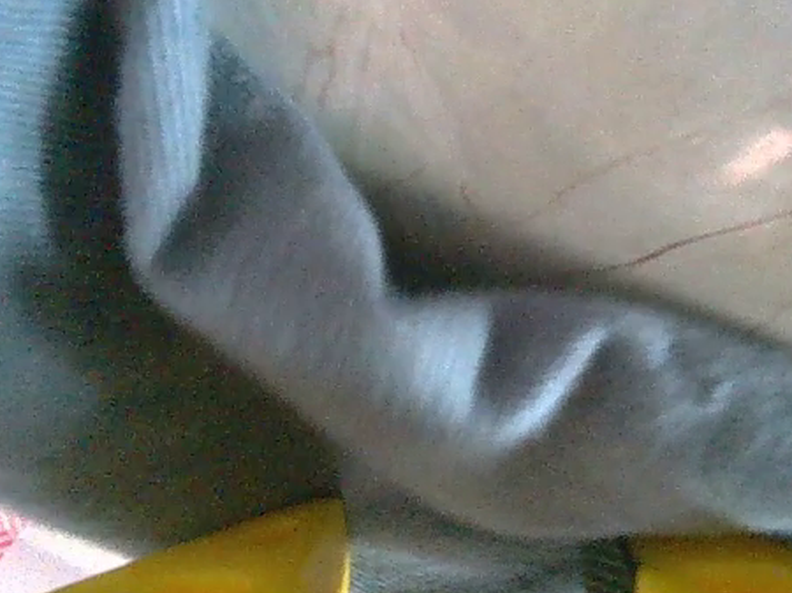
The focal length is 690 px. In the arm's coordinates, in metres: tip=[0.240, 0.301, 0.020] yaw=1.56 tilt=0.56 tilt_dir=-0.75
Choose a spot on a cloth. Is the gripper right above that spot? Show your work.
Cloth: pixel (104, 176)
Spot straight below the gripper: (465, 527)
Error right in the image ≈ -0.037 m
Error up in the image ≈ 0.051 m
Image right, in the arm's axes = (cos(yaw), sin(yaw)) = (cos(1.56), sin(1.56)) = (0.011, 1.000)
Image up, in the arm's axes = (-sin(yaw), cos(yaw)) = (-1.000, 0.011)
Move = error right * image right + error up * image up = -0.037 * (0.011, 1.000) + 0.051 * (-1.000, 0.011) = (-0.051, -0.036) m
Target = tip + move = (0.240, 0.301) + (-0.051, -0.036) = (0.189, 0.265) m
Length of the move = sqrt((-0.051)^2 + (-0.036)^2) = 0.062 m
Lined up (within 0.02 m)? 0.062 >= 0.02, so no
